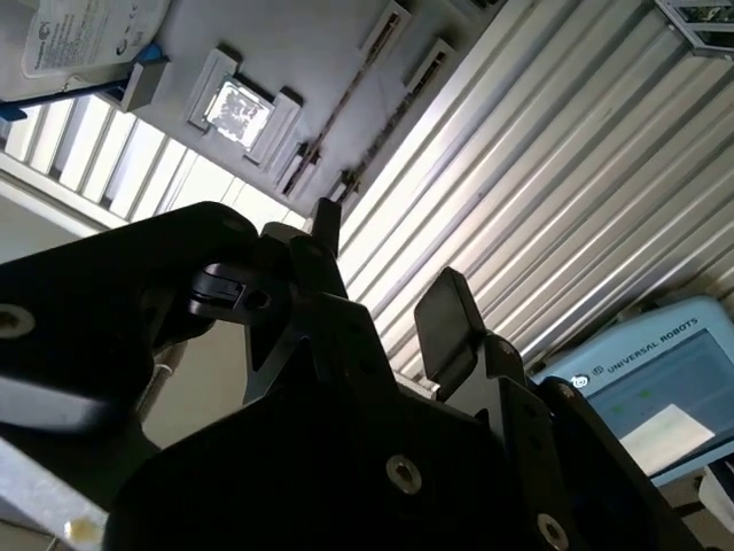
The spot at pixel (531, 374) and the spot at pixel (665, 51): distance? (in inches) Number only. 10.7
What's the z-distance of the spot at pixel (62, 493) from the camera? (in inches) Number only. 2.3
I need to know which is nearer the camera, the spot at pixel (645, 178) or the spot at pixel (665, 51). spot at pixel (665, 51)
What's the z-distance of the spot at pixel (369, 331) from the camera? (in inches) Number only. 3.6
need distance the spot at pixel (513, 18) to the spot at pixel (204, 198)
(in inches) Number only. 9.9
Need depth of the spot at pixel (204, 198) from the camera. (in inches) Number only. 13.8
